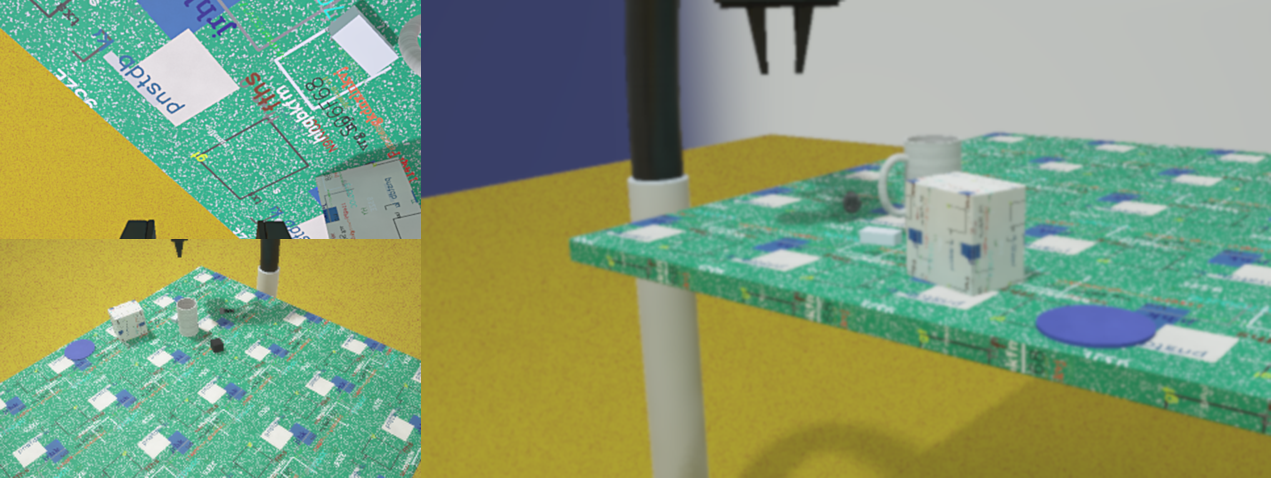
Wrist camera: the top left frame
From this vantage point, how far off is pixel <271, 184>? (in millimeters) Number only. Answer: 408
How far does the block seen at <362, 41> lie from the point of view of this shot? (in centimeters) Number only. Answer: 30.5
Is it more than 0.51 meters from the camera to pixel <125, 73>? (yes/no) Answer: no
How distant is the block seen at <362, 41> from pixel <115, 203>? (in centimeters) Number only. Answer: 136.4
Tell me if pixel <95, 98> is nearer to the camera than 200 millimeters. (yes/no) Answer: no
